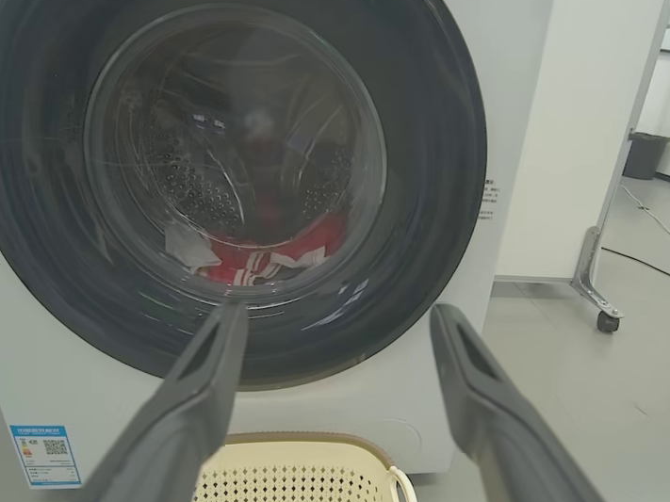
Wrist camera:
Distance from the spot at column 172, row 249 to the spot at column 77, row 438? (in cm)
27.1 cm.

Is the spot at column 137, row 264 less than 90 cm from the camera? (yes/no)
Yes.

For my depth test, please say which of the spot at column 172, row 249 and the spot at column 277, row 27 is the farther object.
The spot at column 172, row 249.

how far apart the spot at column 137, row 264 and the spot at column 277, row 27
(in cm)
27.7 cm.

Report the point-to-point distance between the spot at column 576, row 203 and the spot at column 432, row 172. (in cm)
91.1 cm.

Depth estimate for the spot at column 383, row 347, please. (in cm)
50.6 cm.

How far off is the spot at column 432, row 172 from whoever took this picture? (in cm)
45.1 cm.

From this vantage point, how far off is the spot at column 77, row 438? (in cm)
56.7 cm.

